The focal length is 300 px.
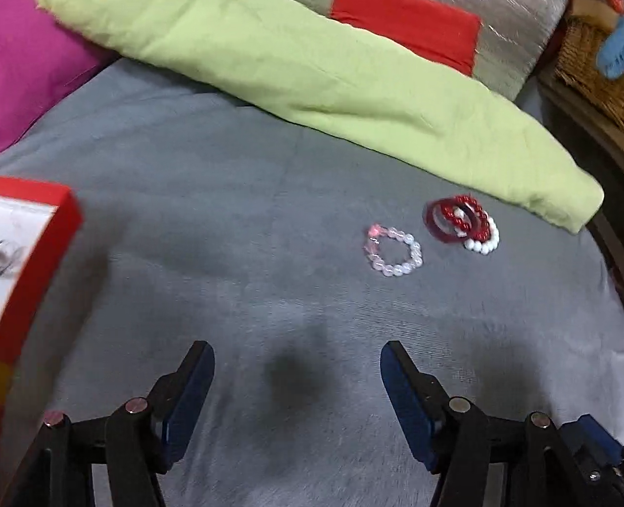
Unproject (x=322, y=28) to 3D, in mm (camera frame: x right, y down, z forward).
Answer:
(17, -265, 282)

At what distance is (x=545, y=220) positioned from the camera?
36.7 centimetres

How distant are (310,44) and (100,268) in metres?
0.278

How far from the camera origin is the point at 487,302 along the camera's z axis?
0.216 m

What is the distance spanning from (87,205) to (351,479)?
0.800ft

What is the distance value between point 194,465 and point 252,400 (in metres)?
0.045

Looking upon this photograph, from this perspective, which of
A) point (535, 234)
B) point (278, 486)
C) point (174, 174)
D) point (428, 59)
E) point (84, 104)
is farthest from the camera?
point (428, 59)

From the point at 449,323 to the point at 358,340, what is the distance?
74 mm

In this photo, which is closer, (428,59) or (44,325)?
(44,325)

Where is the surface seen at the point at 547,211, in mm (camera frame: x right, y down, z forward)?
(352, -67, 345)

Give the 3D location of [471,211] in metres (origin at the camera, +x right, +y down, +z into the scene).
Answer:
(0.157, -0.042, 0.265)

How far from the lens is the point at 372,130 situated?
307mm

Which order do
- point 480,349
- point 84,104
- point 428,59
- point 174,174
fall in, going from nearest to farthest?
point 480,349 → point 174,174 → point 84,104 → point 428,59

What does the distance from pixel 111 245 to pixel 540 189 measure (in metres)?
0.480

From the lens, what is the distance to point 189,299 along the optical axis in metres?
0.159

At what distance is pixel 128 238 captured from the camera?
16.9 centimetres

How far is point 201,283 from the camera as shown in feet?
0.547

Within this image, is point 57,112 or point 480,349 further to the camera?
point 57,112

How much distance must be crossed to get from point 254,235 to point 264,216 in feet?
0.065

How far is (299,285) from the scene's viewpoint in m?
0.184

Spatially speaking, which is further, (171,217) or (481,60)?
(481,60)

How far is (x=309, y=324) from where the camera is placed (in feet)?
0.556

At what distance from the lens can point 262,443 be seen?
0.121 m
